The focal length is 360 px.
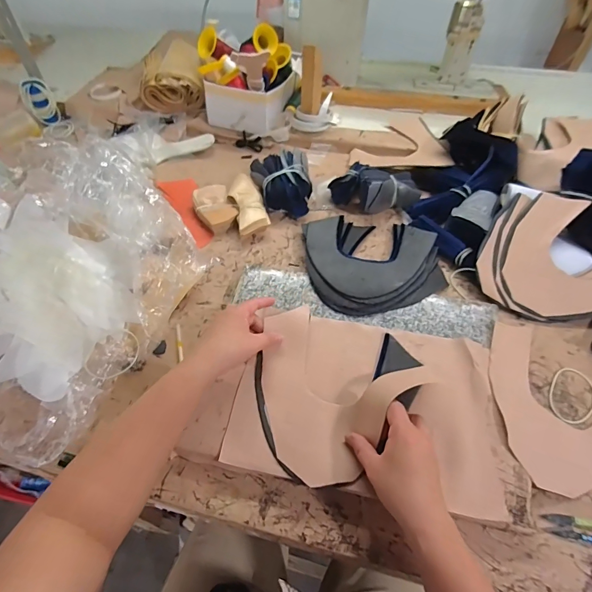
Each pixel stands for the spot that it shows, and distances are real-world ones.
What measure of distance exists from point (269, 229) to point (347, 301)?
0.760 feet

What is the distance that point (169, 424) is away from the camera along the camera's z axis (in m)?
0.378

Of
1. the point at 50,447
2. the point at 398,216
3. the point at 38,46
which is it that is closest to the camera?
the point at 50,447

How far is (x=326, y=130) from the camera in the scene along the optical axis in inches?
32.82

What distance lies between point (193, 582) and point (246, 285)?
41.6 cm

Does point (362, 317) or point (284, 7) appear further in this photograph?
point (284, 7)

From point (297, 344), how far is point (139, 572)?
3.029 ft

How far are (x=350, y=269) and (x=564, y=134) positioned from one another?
0.541 metres

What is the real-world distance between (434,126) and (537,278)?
451mm

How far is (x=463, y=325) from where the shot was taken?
53.2cm

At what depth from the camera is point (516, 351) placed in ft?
1.695

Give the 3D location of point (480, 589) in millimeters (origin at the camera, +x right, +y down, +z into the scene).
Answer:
(155, 246, 308)

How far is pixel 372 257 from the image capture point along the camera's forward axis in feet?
2.102

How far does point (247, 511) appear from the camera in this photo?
399 millimetres

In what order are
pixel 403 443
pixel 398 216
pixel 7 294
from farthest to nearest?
pixel 398 216 > pixel 7 294 > pixel 403 443

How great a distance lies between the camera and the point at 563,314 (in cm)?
55.5

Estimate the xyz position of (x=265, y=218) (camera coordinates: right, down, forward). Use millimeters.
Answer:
(-55, -139, 651)

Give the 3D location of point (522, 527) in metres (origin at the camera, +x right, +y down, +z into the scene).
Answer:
(0.233, 0.238, 0.377)

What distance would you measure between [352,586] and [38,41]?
1.599 metres

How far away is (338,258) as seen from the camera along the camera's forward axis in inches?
23.33

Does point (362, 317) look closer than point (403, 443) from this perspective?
No

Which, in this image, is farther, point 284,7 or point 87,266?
point 284,7

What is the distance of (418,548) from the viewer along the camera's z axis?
320 millimetres
